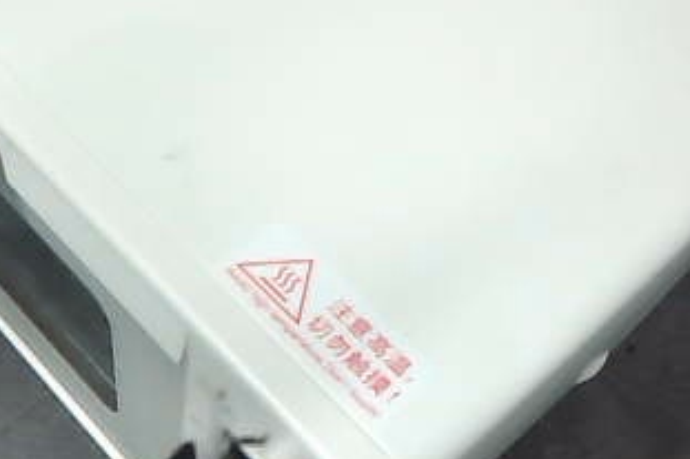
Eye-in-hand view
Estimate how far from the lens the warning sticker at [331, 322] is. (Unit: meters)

0.23 meters.

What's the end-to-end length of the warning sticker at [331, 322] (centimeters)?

5 centimeters.

